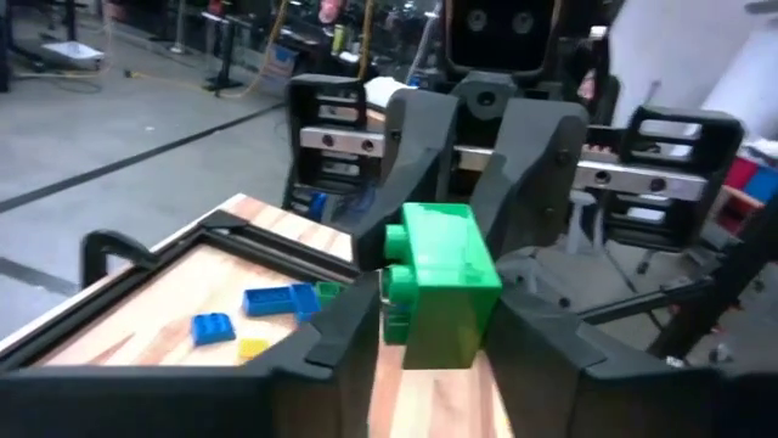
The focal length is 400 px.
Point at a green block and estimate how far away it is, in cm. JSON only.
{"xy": [441, 281], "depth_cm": 9.1}
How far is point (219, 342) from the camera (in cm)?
47.3
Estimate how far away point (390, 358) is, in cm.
54.2
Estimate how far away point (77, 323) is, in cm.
42.3
